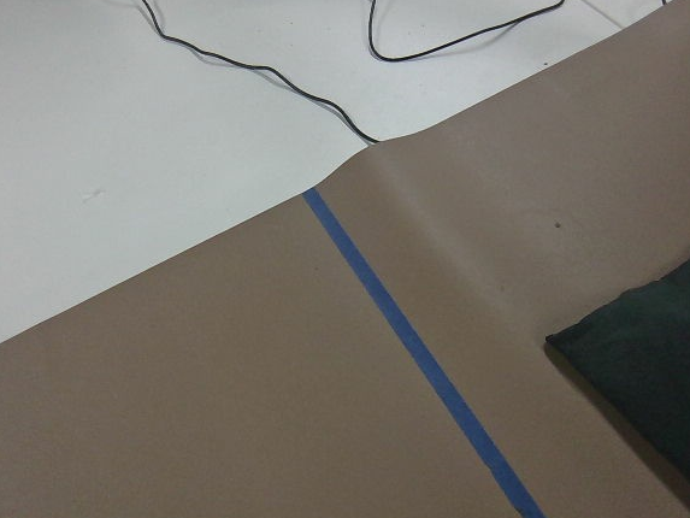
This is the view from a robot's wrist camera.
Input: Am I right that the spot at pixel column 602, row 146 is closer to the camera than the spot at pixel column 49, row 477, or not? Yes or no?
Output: no
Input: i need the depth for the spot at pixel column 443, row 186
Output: about 37.8 centimetres
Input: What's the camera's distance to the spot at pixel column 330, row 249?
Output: about 36.2 centimetres
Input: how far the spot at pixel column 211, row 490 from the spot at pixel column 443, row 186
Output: about 23.5 centimetres
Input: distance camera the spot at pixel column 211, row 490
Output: about 29.3 centimetres
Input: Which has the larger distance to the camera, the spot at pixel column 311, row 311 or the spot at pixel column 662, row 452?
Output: the spot at pixel column 311, row 311
